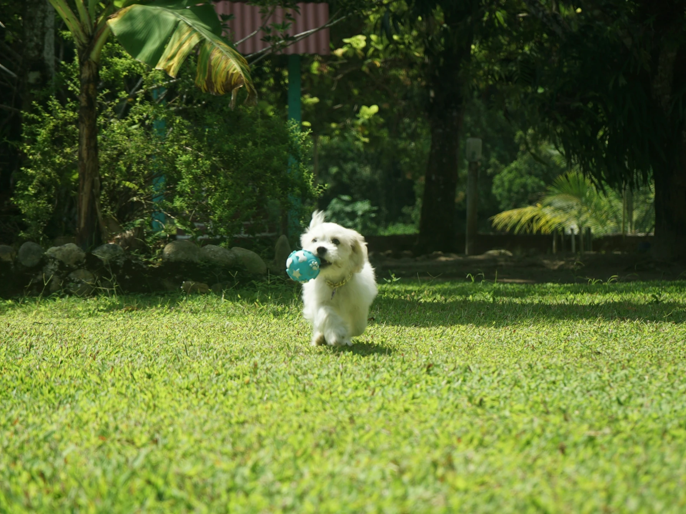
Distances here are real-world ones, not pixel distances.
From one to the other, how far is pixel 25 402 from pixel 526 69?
436 inches

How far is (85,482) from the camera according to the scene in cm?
324

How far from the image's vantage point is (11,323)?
7805 millimetres

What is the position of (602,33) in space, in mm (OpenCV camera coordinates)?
(3781, -3267, 12389)

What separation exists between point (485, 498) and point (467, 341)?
353 centimetres

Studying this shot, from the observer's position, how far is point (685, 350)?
5.94 meters

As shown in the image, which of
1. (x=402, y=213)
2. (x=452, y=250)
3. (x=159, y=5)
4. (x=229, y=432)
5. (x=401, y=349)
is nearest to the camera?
(x=229, y=432)

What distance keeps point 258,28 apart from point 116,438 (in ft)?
36.7

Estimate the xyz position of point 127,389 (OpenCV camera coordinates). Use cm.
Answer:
(-123, 76, 480)

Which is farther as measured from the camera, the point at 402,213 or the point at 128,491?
the point at 402,213

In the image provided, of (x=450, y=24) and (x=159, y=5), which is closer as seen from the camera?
(x=159, y=5)

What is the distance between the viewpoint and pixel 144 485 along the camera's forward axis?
10.4ft

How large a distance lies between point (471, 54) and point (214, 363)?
41.9 feet

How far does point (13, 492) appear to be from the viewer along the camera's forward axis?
3.18m

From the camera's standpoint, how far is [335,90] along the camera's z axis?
67.7ft

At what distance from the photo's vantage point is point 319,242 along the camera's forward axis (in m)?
5.80

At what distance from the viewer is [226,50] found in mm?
8611

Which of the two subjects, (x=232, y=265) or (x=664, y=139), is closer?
(x=232, y=265)

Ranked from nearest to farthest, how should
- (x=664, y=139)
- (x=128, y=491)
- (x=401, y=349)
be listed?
1. (x=128, y=491)
2. (x=401, y=349)
3. (x=664, y=139)

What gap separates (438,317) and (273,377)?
322cm

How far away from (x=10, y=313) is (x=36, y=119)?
344 cm

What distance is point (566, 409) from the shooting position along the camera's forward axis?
13.7 ft

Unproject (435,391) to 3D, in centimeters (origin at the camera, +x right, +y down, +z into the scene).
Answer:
(50, 73, 459)
